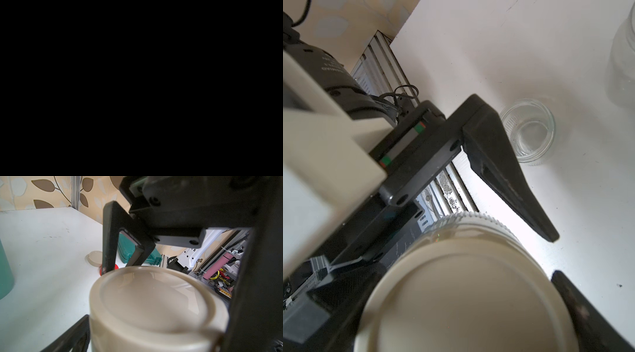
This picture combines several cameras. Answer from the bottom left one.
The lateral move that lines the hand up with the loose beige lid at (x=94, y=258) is 0.189 m left.
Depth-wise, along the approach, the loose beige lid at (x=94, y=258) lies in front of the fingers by 0.304 m.
